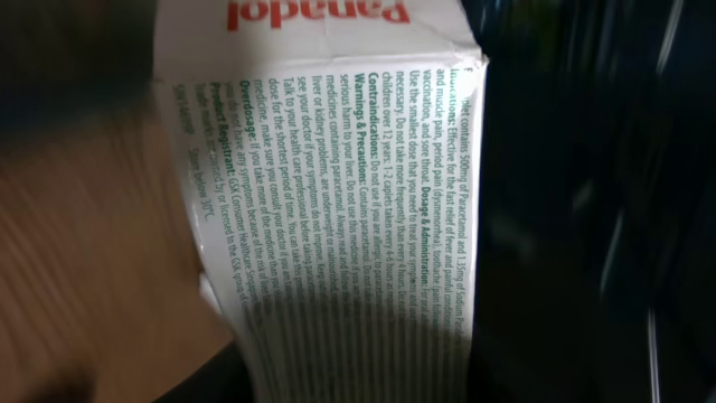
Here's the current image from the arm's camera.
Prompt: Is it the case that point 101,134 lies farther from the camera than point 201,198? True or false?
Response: true

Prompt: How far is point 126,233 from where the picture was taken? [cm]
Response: 44.2

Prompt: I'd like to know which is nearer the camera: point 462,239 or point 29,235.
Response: point 462,239

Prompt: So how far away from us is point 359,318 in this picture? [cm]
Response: 6.9

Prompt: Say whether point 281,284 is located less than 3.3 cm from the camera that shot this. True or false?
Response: false

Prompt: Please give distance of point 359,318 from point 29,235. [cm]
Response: 42.3

